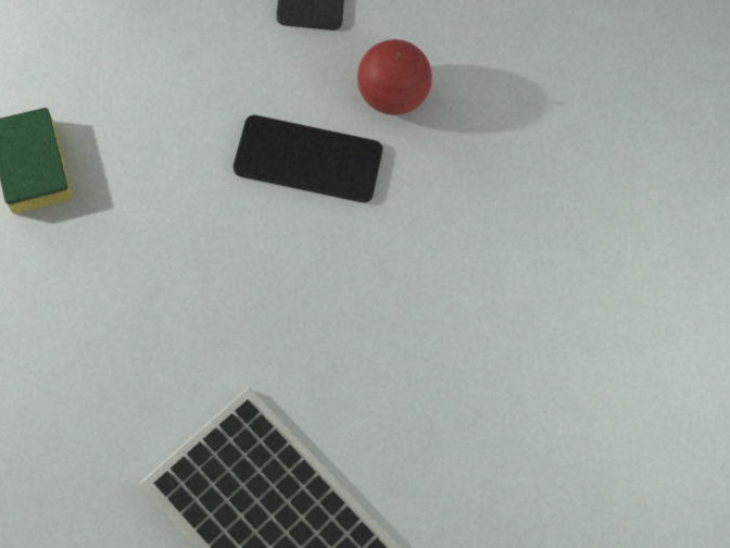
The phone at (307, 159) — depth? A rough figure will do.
42 inches.
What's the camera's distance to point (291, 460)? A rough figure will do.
37 inches.
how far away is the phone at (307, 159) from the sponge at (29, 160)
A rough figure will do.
11 inches.
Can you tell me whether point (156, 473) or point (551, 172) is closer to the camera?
Point (156, 473).
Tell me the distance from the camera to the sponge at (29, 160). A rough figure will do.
40 inches.
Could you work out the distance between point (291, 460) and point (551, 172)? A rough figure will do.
16 inches.
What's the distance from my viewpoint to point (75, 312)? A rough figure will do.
40 inches.
